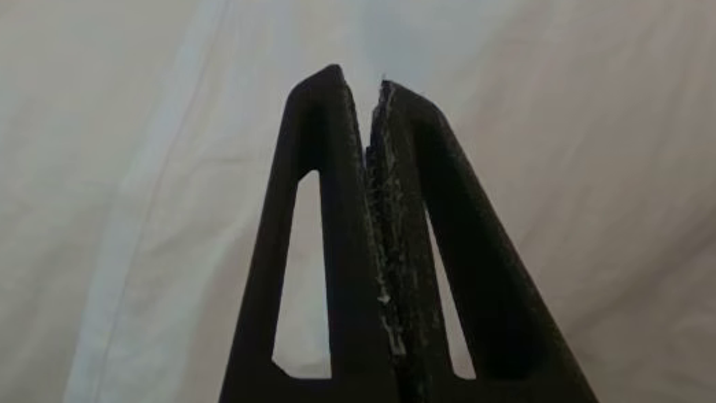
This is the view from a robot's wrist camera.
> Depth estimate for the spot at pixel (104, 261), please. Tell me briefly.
27.8 cm from the camera.
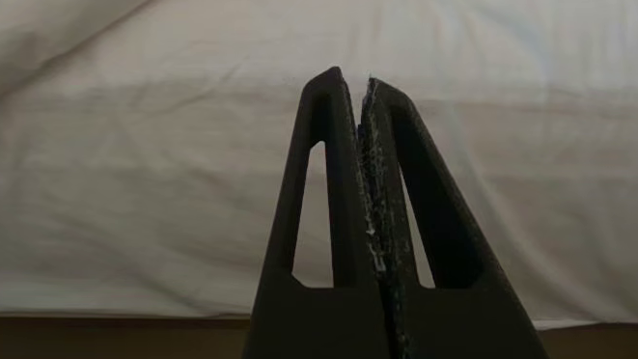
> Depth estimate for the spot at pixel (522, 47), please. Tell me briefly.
38.7 cm from the camera.
